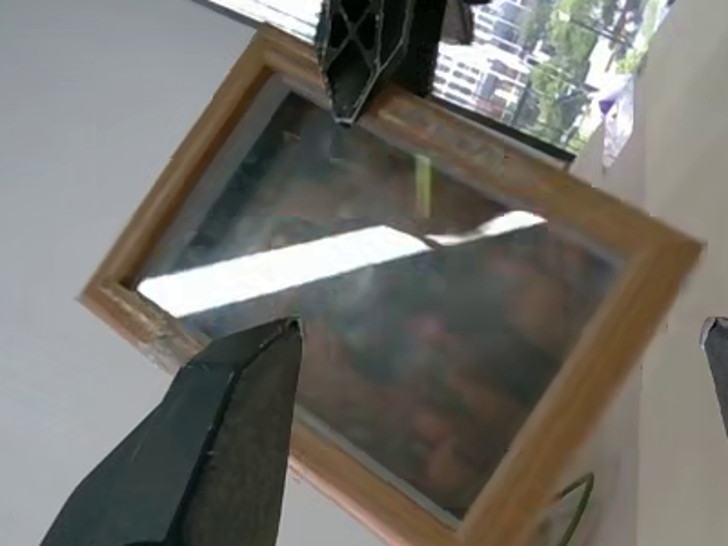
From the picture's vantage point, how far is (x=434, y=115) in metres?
0.209

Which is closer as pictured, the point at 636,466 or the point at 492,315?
the point at 492,315

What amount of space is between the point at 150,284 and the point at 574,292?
0.133 m

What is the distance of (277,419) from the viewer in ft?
0.301

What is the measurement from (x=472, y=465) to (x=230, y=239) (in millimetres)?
106

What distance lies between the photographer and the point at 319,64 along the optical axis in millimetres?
225

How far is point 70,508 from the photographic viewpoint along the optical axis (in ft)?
0.218

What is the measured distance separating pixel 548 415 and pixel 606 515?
20.5 centimetres

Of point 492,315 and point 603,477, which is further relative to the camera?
point 603,477

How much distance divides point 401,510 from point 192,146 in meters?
0.137

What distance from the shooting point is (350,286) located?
8.11 inches

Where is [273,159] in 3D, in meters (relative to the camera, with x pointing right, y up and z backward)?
(-0.028, 0.036, -0.233)

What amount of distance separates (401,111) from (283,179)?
4.3cm

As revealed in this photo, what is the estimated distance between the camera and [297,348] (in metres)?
0.104

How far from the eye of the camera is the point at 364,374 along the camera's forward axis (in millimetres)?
194

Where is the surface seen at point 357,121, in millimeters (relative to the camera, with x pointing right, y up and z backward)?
(-1, 45, -219)

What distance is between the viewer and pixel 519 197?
0.633ft

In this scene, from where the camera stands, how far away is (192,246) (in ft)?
0.772

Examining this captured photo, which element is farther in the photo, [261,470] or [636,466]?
[636,466]

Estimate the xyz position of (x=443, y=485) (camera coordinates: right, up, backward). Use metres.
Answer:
(0.020, -0.053, -0.175)

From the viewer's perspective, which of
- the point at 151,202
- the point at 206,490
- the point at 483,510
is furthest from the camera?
the point at 151,202

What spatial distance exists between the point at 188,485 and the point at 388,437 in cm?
12.3

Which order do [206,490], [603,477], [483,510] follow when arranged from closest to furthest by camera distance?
[206,490]
[483,510]
[603,477]
